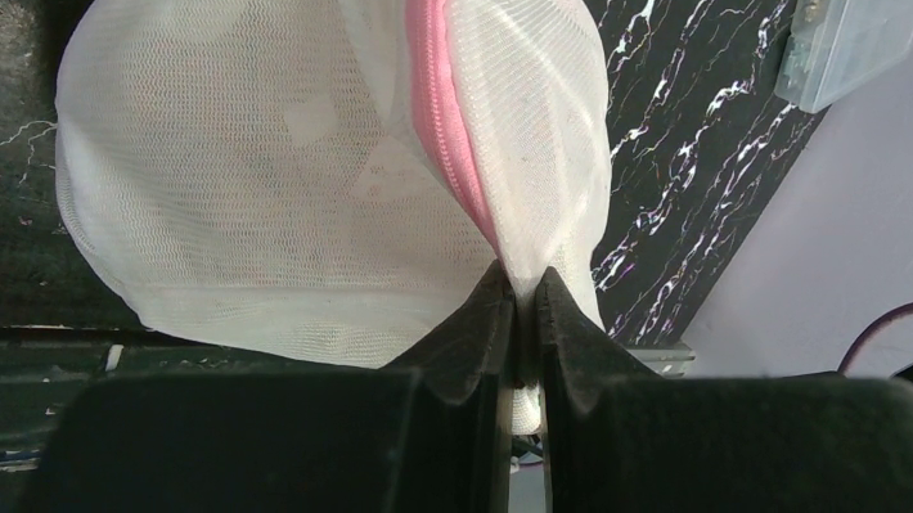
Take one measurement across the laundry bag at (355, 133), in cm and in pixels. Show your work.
Actual span ≈ 15.6 cm
Endpoints: (58, 133), (605, 133)
Span in pixels = 605 − 58 = 547 px
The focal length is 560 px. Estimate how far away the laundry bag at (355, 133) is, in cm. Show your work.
Distance from the camera = focal length × actual span / span in pixels = 560 × 15.6 / 547 = 16.0 cm
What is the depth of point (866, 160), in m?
0.680
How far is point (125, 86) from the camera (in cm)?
15.4
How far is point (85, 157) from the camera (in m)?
0.157
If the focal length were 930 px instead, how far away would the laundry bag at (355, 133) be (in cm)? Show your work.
Distance from the camera = focal length × actual span / span in pixels = 930 × 15.6 / 547 = 26.5 cm
